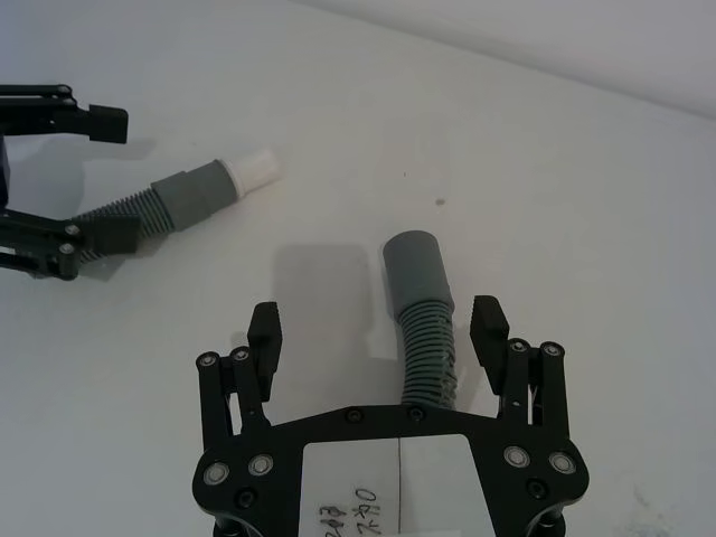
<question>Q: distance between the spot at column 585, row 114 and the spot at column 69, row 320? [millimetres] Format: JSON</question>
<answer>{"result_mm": 307}</answer>
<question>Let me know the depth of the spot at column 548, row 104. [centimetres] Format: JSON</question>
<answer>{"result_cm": 27.6}</answer>
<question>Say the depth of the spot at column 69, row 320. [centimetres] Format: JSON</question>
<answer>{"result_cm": 19.7}</answer>
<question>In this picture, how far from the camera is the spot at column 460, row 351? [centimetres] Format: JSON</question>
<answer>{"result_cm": 19.3}</answer>
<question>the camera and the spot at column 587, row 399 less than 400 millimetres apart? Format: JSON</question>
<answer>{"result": true}</answer>
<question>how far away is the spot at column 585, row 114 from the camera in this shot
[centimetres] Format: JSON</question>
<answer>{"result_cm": 27.2}</answer>
